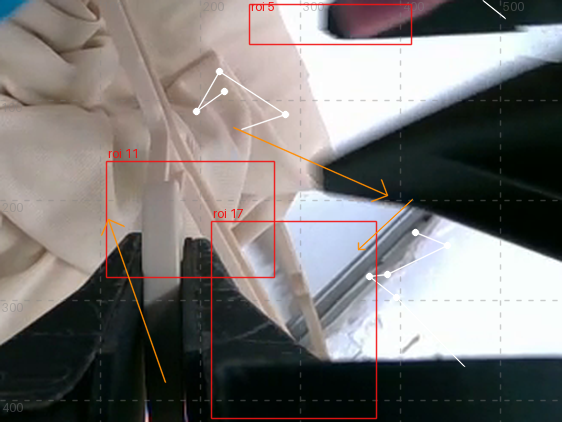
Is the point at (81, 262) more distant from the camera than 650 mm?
No.

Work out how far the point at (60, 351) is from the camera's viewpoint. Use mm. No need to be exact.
81

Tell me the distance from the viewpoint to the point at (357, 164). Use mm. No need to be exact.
176

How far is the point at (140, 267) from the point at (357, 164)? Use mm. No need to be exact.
77

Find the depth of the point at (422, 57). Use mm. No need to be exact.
411

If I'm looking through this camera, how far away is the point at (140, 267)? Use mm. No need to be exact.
117

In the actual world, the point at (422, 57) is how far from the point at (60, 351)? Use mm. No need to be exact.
365

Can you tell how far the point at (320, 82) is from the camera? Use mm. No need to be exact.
368

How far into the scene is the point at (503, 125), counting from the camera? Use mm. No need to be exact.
154

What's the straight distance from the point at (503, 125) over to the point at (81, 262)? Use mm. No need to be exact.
193

